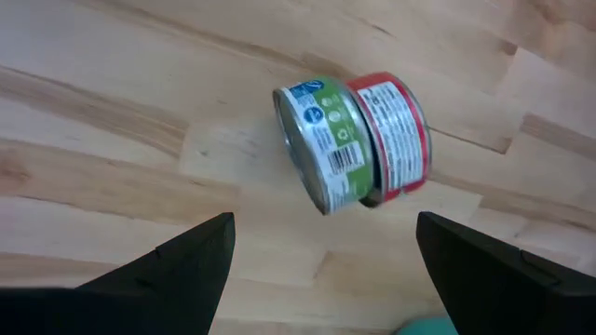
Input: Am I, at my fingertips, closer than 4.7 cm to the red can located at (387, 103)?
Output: No.
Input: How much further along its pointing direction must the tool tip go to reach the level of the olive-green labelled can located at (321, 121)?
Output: 59 mm in the pointing direction.
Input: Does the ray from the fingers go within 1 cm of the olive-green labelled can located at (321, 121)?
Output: No.
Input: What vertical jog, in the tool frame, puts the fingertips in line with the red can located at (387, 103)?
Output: It's 33 mm up in the gripper's frame.
